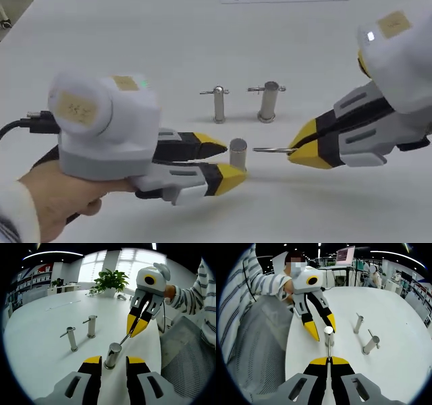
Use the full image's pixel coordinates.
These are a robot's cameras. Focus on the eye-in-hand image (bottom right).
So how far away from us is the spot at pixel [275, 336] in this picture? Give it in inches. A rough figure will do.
8 inches.
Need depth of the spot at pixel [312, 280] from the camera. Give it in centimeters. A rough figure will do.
13 centimeters.
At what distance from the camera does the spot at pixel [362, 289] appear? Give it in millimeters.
478 millimeters.
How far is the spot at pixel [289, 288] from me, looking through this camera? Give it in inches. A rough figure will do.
7 inches.
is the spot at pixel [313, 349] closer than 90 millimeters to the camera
No.
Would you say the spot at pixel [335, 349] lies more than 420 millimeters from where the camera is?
No.
